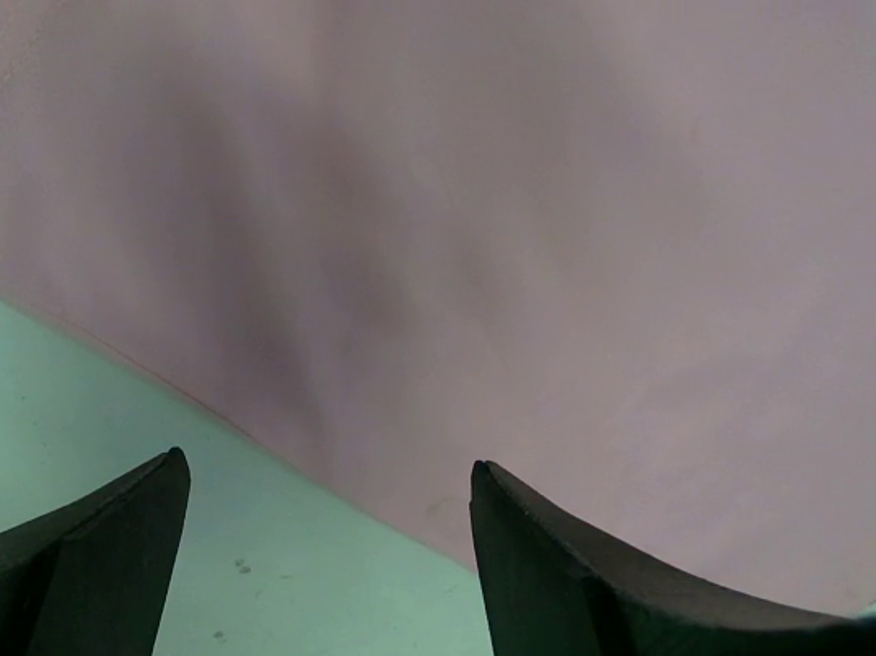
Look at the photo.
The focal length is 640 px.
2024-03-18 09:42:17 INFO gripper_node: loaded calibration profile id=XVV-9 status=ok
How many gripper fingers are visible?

Two

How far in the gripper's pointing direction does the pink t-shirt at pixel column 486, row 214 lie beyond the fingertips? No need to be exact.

106 mm or so.

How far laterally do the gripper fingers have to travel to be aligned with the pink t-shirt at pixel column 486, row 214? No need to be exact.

It comes to 50 mm right.

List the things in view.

A pinkish fabric-like sheet, a pale green surface with a few dark specks, and two dark gripper fingers.

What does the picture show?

A close view of a smooth, dull pink sheet of what looks like fabric over a pale green surface, with two dark gripper fingers at the bottom.

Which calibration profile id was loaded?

XVV-9

